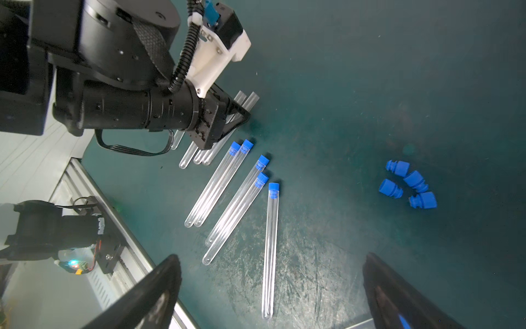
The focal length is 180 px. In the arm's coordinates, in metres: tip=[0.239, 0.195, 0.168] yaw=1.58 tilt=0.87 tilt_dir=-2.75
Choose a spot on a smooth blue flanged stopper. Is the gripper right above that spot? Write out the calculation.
Smooth blue flanged stopper: pixel (262, 178)
Where the gripper would land: (320, 243)
Gap right in the image: about -0.076 m
Gap up in the image: about 0.082 m
Image right, in the arm's axes = (cos(yaw), sin(yaw)) = (cos(1.58), sin(1.58)) = (-0.009, 1.000)
Image up, in the arm's axes = (-sin(yaw), cos(yaw)) = (-1.000, -0.009)
Move = gap right * image right + gap up * image up = -0.076 * (-0.009, 1.000) + 0.082 * (-1.000, -0.009) = (-0.081, -0.077) m
New position = tip + move = (0.239, 0.195) + (-0.081, -0.077) = (0.158, 0.118) m
Length of the move = sqrt((-0.081)^2 + (-0.077)^2) = 0.112 m
Lined up (within 0.02 m)? 0.112 >= 0.02, so no
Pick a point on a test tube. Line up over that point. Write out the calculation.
Test tube: pixel (253, 192)
Where the gripper would land: (320, 243)
Gap right in the image: about -0.095 m
Gap up in the image: about 0.065 m
Image right, in the arm's axes = (cos(yaw), sin(yaw)) = (cos(1.58), sin(1.58)) = (-0.009, 1.000)
Image up, in the arm's axes = (-sin(yaw), cos(yaw)) = (-1.000, -0.009)
Move = gap right * image right + gap up * image up = -0.095 * (-0.009, 1.000) + 0.065 * (-1.000, -0.009) = (-0.064, -0.096) m
New position = tip + move = (0.239, 0.195) + (-0.064, -0.096) = (0.175, 0.099) m
Length of the move = sqrt((-0.064)^2 + (-0.096)^2) = 0.115 m
Lined up already (within 0.02 m)? 0.115 >= 0.02, so no
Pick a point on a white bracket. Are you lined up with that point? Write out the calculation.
White bracket: pixel (212, 56)
Where the gripper would land: (320, 243)
Gap right in the image: about -0.080 m
Gap up in the image: about 0.185 m
Image right, in the arm's axes = (cos(yaw), sin(yaw)) = (cos(1.58), sin(1.58)) = (-0.009, 1.000)
Image up, in the arm's axes = (-sin(yaw), cos(yaw)) = (-1.000, -0.009)
Move = gap right * image right + gap up * image up = -0.080 * (-0.009, 1.000) + 0.185 * (-1.000, -0.009) = (-0.184, -0.082) m
New position = tip + move = (0.239, 0.195) + (-0.184, -0.082) = (0.055, 0.113) m
Length of the move = sqrt((-0.184)^2 + (-0.082)^2) = 0.201 m
Lined up (within 0.02 m)? 0.201 >= 0.02, so no
